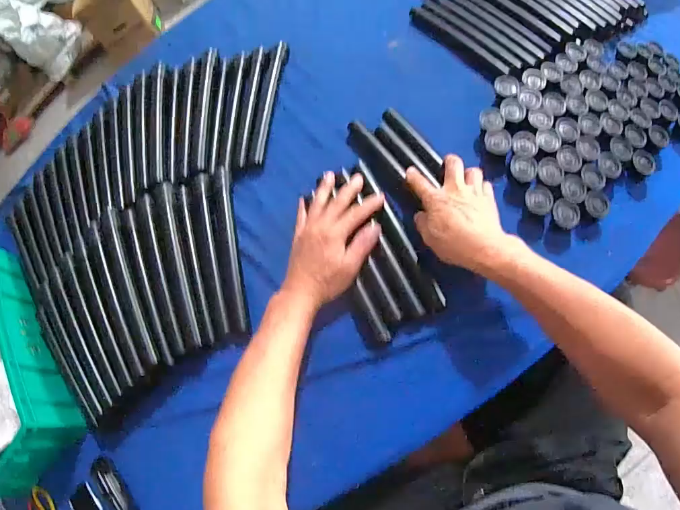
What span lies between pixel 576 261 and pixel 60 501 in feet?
2.947

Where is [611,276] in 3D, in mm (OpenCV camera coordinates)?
(361, 17, 463)

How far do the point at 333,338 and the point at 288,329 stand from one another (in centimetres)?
8.1

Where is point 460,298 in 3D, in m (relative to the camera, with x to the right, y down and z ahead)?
(0.138, 0.049, 0.459)

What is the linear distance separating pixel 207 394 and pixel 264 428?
217mm

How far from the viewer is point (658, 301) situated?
3.148 feet

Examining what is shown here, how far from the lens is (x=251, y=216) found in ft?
1.862

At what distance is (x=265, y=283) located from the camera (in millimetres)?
532

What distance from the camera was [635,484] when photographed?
0.451 metres

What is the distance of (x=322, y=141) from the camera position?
580 millimetres

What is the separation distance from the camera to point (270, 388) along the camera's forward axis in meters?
0.363

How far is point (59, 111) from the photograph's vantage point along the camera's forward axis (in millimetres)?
1946

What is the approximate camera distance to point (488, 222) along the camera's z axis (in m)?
0.415

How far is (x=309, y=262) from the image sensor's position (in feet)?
1.549

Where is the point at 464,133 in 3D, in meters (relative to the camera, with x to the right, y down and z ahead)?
(0.170, -0.173, 0.542)

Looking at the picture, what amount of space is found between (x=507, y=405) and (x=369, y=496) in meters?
0.239

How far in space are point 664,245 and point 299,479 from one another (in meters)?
0.941
